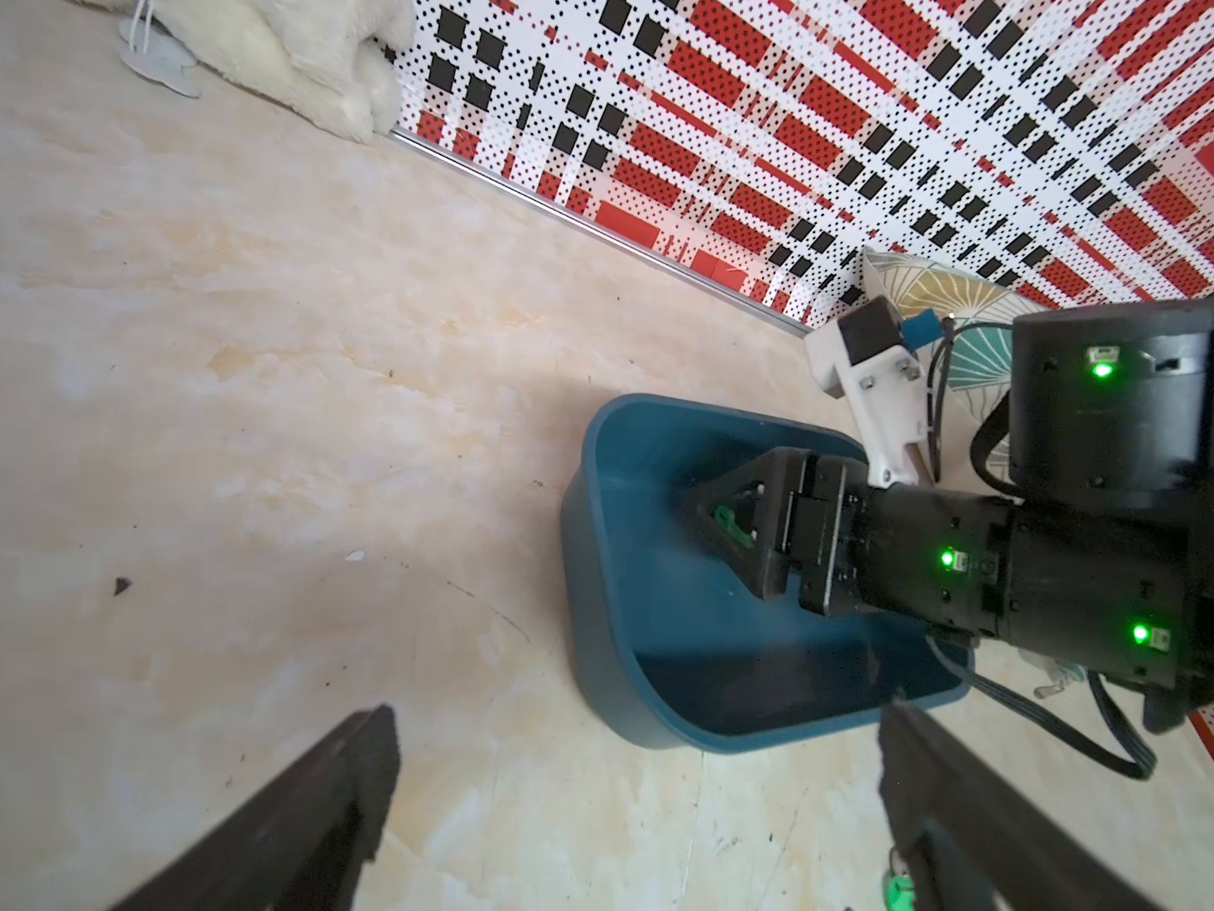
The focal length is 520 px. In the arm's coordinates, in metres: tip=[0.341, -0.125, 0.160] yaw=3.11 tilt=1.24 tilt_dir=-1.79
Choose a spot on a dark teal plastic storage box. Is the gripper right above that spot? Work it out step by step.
Dark teal plastic storage box: pixel (721, 670)
Spot straight below the gripper: (440, 835)
Offset right in the image ≈ 0.135 m
Offset up in the image ≈ 0.076 m
Image right, in the arm's axes = (cos(yaw), sin(yaw)) = (cos(3.11), sin(3.11)) = (-1.000, 0.032)
Image up, in the arm's axes = (-sin(yaw), cos(yaw)) = (-0.032, -1.000)
Move = offset right · image right + offset up · image up = 0.135 · (-1.000, 0.032) + 0.076 · (-0.032, -1.000) = (-0.137, -0.072) m
Goal = tip + move = (0.341, -0.125) + (-0.137, -0.072) = (0.204, -0.197) m
Length of the move = √((-0.137)² + (-0.072)²) = 0.155 m
Lined up (within 0.02 m)? 0.155 ≥ 0.02, so no
